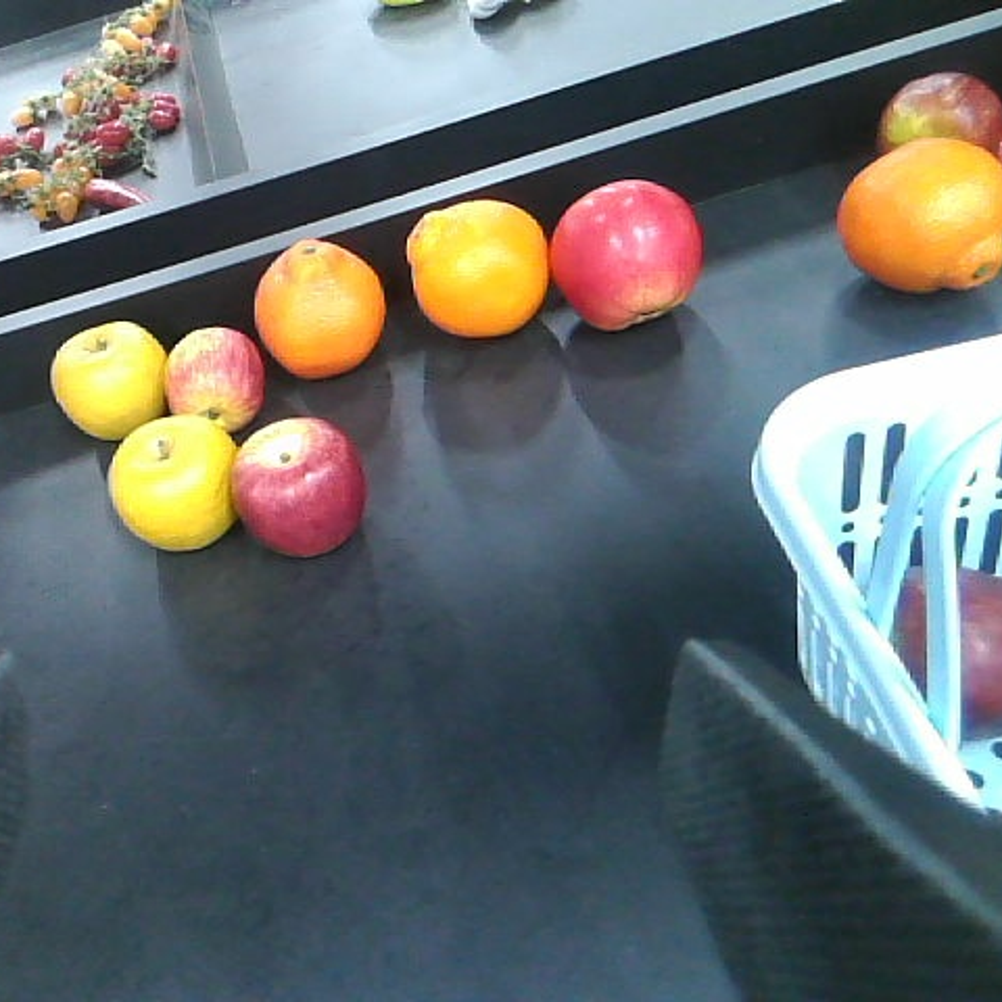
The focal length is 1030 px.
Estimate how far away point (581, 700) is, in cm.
50.3
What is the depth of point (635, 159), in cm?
74.4
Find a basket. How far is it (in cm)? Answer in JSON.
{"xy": [896, 464], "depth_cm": 43.3}
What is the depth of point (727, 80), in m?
0.832
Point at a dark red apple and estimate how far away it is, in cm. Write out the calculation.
Location: (627, 245)
Endpoints: (601, 188), (653, 318)
Apparent size = √((653 - 601)² + (318 - 188)²) = 140 px
Real size ≈ 8.8 cm
Depth = focal length · real size / apparent size = 1030 · 8.8 / 140 = 64.7 cm
